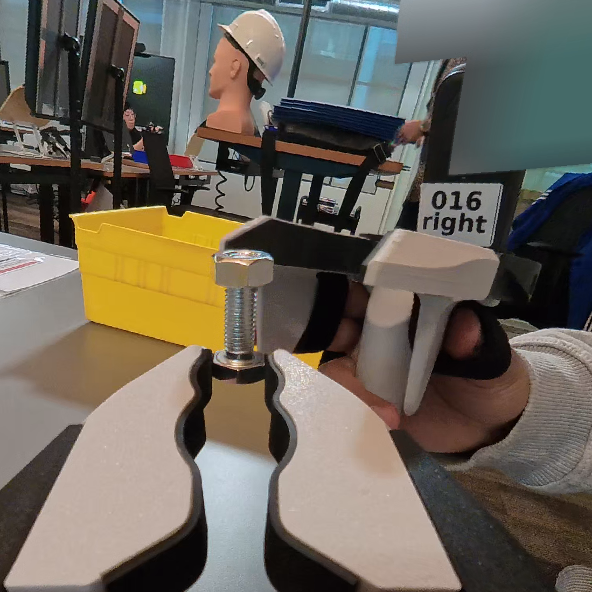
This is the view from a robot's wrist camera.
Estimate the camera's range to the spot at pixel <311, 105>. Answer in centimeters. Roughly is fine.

165 cm

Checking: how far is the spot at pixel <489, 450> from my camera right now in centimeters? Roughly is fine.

27 cm

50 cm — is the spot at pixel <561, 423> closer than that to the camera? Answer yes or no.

yes

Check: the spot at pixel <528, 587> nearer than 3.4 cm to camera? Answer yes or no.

no

